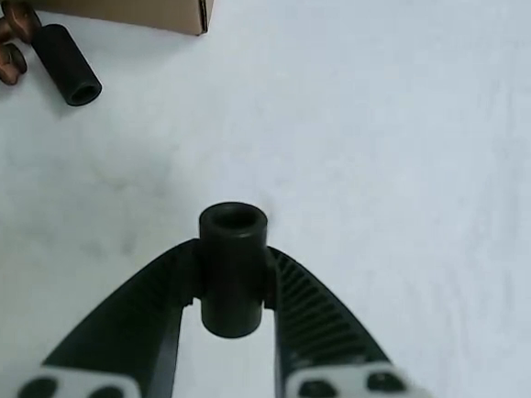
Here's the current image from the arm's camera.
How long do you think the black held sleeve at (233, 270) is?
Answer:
0.044 metres
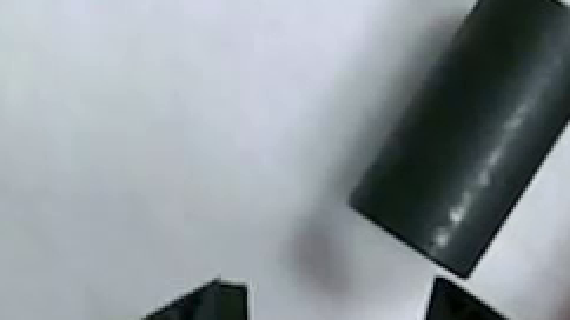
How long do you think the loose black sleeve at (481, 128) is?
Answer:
0.035 metres
